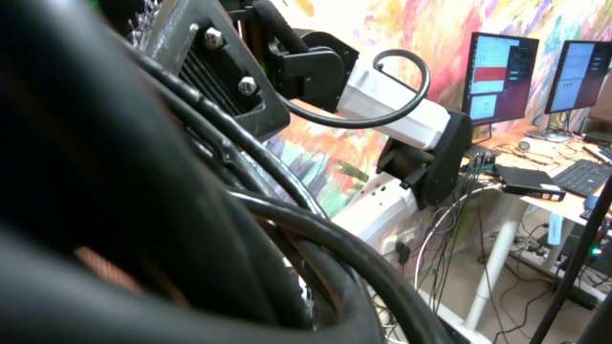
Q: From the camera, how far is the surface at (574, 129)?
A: 2.1 m.
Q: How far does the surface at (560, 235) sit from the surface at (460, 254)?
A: 1.1 m.
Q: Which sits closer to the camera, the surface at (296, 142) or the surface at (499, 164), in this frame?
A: The surface at (296, 142).
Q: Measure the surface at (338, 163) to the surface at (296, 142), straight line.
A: 0.2 m.
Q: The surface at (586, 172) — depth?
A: 1.3 m.
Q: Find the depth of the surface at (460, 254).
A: 2.1 m.
